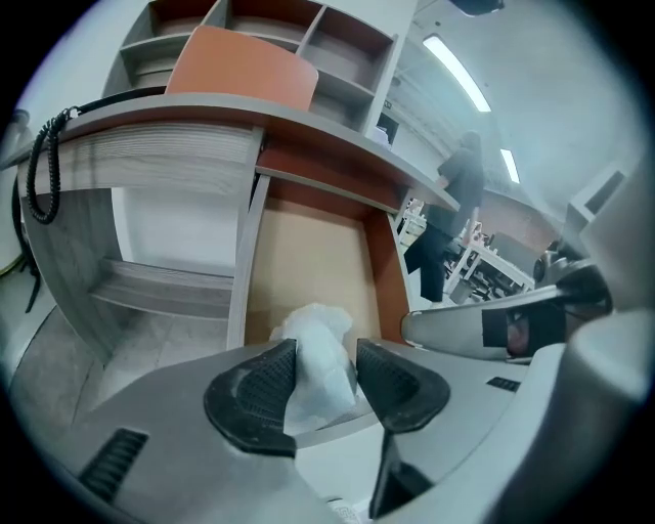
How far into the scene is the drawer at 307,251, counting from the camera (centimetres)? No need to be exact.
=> approximately 20 centimetres
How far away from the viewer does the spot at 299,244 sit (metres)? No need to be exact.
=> approximately 0.20 metres
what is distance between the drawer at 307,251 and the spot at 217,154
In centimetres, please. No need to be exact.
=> approximately 15 centimetres
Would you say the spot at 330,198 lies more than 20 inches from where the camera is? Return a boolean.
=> false
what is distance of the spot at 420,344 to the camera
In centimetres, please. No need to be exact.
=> approximately 9 centimetres
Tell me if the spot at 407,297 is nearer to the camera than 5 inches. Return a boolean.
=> false
